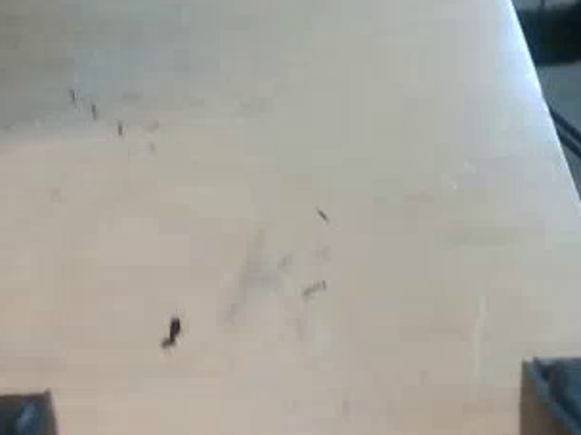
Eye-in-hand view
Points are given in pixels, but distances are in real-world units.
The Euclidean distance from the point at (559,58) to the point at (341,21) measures 1100 mm.
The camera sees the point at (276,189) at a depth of 473 mm.
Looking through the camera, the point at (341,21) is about 542 mm away.
